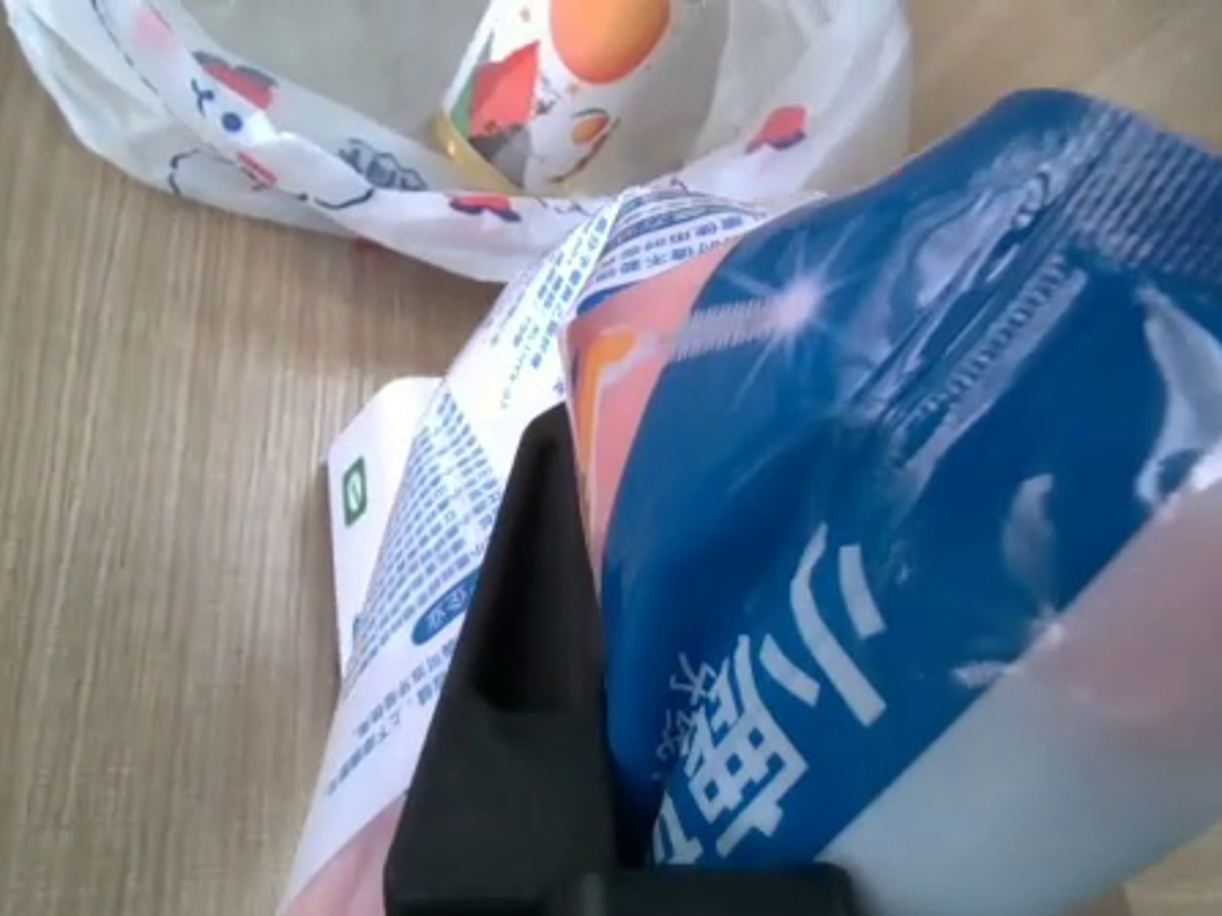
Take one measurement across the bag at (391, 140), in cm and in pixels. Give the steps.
True span ≈ 29.5 cm
Endpoints: (83, 140), (903, 140)
Apparent span = 903 - 83 = 820 px
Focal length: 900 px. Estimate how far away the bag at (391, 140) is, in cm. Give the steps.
Distance = focal length × true span / apparent span = 900 × 29.5 / 820 = 32.4 cm
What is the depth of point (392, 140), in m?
0.356
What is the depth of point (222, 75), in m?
0.319
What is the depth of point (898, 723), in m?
0.054
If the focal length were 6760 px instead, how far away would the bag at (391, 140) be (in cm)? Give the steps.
Distance = focal length × true span / apparent span = 6760 × 29.5 / 820 = 243.2 cm
